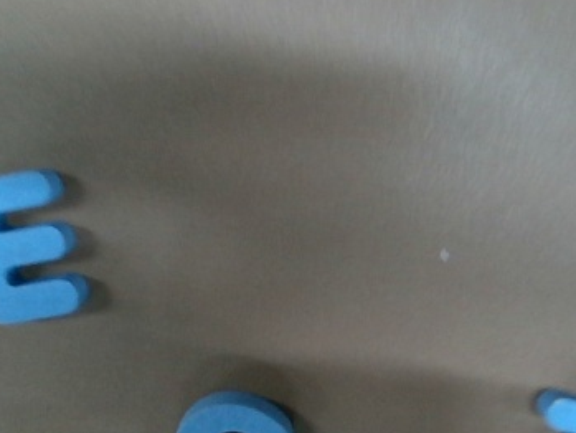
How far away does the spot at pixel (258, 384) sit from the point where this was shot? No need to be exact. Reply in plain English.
It's about 7 in away.
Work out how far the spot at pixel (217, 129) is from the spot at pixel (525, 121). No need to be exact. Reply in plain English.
It comes to 3 in.
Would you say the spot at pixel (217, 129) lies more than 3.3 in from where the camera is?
yes
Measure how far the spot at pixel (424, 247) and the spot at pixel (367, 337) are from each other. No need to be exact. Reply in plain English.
Around 1 in, point to point.
